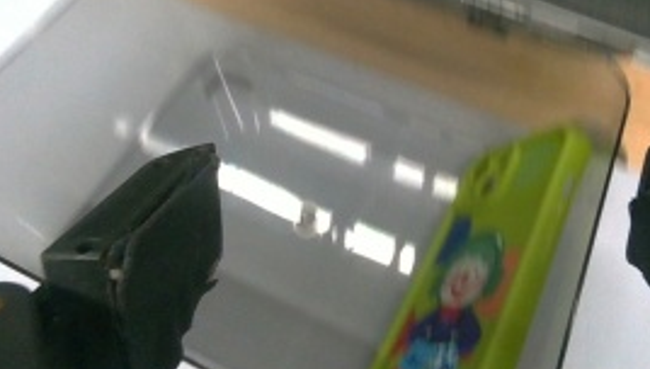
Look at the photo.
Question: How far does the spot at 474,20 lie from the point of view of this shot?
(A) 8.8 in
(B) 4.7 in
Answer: A

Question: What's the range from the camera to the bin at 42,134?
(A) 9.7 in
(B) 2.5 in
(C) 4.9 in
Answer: A

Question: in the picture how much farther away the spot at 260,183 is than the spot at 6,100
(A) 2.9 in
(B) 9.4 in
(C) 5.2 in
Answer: A

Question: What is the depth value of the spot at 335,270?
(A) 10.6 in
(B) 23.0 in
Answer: A

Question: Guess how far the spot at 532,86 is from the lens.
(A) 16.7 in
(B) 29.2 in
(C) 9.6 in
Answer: C

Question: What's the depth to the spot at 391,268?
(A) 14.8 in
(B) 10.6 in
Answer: B

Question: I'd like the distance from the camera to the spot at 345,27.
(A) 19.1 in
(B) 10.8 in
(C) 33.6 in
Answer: B

